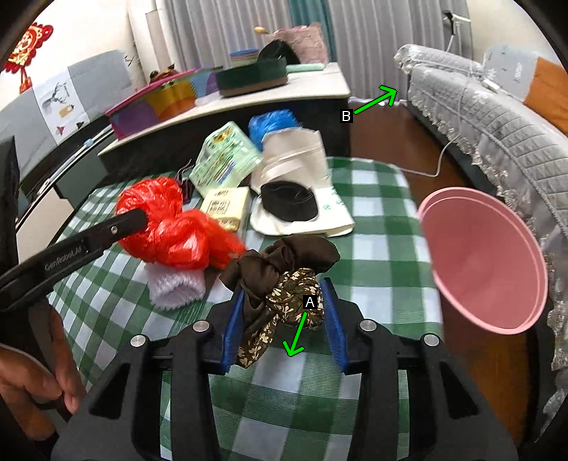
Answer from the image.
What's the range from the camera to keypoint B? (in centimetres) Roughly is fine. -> 152
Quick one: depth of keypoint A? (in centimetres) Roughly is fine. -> 14
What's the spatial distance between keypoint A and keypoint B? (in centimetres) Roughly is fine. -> 223
